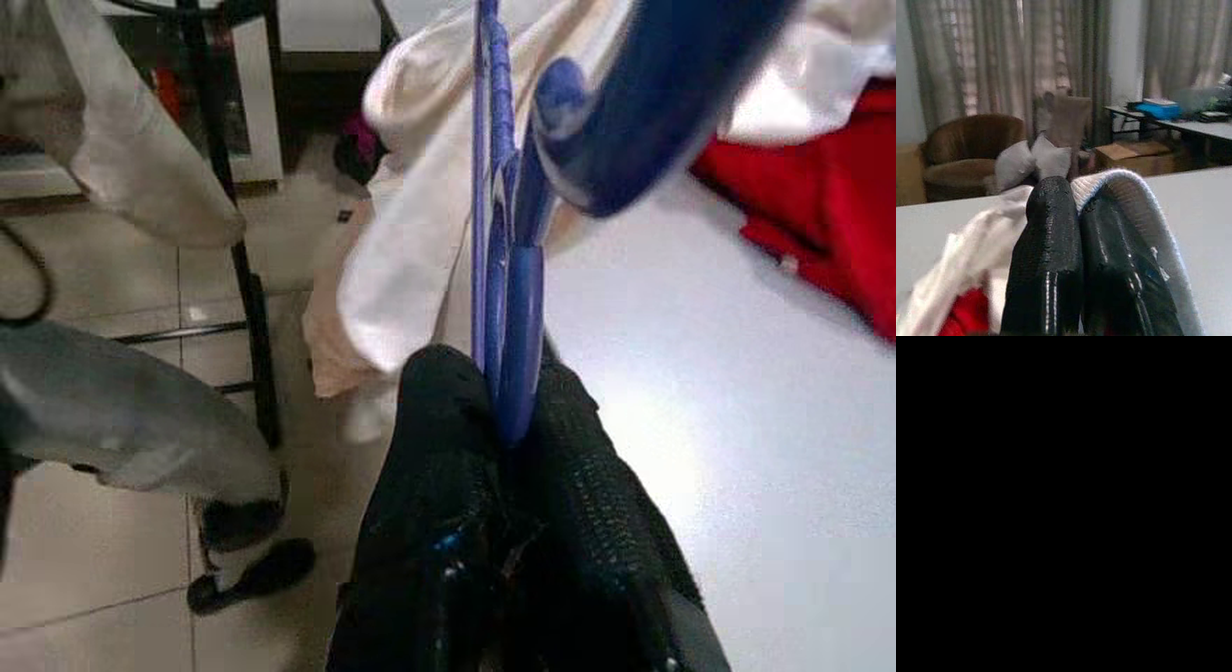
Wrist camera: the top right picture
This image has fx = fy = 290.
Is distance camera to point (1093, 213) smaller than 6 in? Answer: yes
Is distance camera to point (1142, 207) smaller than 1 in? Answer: no
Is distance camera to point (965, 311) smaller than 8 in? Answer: no
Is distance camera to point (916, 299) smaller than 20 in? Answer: yes
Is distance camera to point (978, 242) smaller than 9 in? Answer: no
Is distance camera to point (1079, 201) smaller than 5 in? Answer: yes
